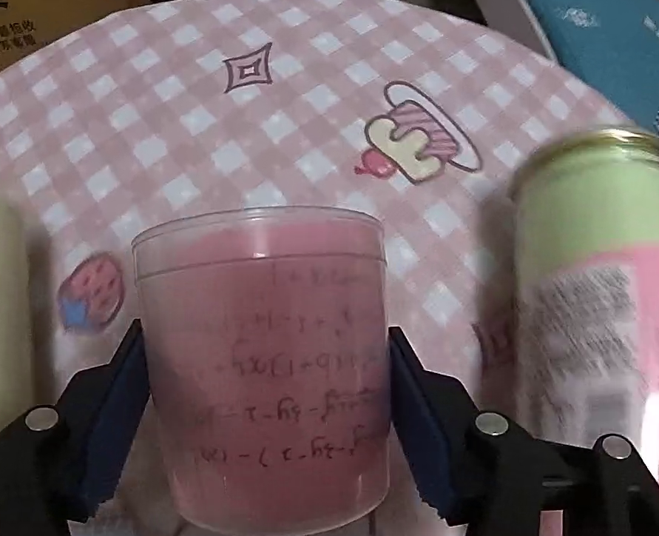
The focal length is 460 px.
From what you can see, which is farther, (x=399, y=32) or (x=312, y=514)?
(x=399, y=32)

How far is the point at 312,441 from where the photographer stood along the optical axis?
3.58 inches

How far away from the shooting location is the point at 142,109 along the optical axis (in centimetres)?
17.5

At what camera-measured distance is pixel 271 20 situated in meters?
0.197

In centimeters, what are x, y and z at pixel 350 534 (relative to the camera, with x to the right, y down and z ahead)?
(1.0, 9.1, 13.6)

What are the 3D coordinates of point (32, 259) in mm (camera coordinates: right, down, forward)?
(-116, -1, 151)

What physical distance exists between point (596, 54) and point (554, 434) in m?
0.757

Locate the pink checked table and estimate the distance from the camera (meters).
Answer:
(268, 97), 0.182 meters

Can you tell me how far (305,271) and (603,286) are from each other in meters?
0.081

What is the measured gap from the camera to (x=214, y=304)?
8.9cm

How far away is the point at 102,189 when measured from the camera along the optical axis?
0.535 ft

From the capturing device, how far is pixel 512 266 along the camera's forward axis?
17.0 cm

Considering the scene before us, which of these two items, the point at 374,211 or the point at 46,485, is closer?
the point at 46,485

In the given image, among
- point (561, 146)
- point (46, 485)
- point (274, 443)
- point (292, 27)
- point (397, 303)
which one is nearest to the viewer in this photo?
point (46, 485)

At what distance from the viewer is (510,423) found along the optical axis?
0.081 m

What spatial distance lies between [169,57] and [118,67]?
0.99 inches

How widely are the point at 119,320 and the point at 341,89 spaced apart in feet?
0.433

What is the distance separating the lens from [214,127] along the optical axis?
0.176 metres
